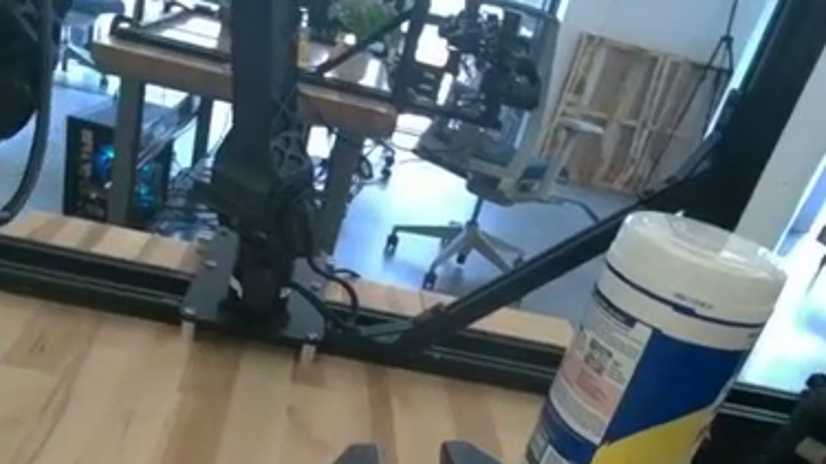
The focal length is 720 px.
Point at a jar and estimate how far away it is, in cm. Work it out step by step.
Pixel: (648, 370)
Edge pixels: (576, 331), (717, 404)
Apparent span = √((717 − 576)² + (404 − 331)²) = 159 px
Real span ≈ 9.9 cm
Distance = focal length × real span ÷ apparent span = 720 × 9.9 ÷ 159 = 44.8 cm
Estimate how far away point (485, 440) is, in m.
0.585
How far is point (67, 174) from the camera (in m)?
2.292
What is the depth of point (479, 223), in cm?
346.8
